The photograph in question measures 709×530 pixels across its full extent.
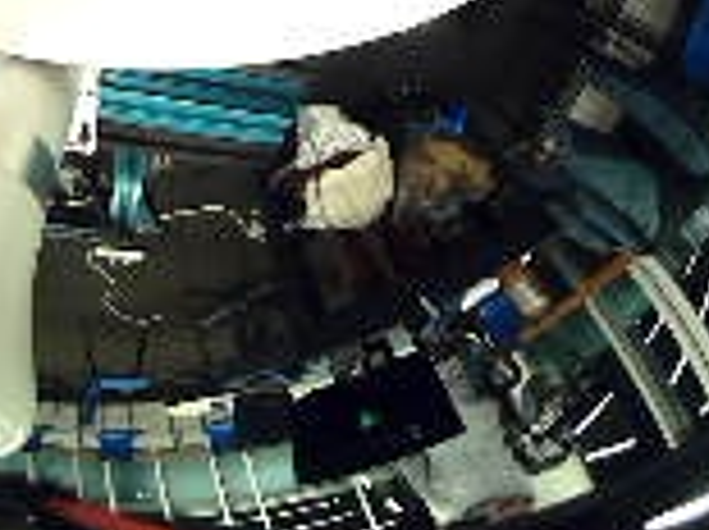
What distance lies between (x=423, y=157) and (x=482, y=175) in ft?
0.712

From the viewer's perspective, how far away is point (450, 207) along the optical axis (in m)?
1.500

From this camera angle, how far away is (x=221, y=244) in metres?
1.899

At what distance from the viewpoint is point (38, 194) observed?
16.9cm

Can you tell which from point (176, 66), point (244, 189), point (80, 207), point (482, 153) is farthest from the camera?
point (244, 189)

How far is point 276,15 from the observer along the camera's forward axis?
211 mm

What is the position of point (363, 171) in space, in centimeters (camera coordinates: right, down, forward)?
(3.6, -31.2, 116.6)

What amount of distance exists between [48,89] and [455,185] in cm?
117.1

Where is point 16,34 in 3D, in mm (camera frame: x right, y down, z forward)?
(-254, -137, 135)

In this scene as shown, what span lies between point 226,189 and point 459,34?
3.954 ft

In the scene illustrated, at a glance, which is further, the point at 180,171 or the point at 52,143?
the point at 180,171

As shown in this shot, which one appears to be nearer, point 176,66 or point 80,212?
point 176,66

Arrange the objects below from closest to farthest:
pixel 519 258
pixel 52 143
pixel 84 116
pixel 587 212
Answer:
pixel 52 143 < pixel 84 116 < pixel 519 258 < pixel 587 212

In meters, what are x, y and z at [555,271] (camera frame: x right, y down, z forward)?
(1.812, 0.210, 3.113)

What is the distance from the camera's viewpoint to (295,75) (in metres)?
0.341

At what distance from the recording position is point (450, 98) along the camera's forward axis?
145.9cm

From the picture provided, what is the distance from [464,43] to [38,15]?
4.803ft

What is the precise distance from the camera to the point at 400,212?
1408 mm

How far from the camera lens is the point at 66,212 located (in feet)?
1.726

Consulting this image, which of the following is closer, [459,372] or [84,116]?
[84,116]

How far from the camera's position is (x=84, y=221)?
54.4cm

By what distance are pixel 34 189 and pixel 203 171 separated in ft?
4.071

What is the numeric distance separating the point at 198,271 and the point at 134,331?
1140 millimetres
